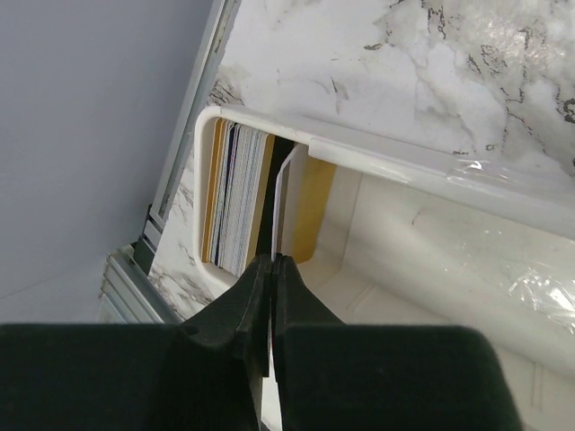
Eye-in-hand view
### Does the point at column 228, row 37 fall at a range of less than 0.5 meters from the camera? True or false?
true

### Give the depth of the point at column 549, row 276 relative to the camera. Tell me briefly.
The distance between the lens and the point at column 549, row 276 is 15.2 centimeters.

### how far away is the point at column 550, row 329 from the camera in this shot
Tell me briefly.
The point at column 550, row 329 is at a depth of 15.6 centimeters.

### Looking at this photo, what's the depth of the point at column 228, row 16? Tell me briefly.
The camera is separated from the point at column 228, row 16 by 22.5 centimeters.

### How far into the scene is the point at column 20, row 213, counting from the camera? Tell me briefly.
The range from the camera to the point at column 20, row 213 is 28.0 centimeters.

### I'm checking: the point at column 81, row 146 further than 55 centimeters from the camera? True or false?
false

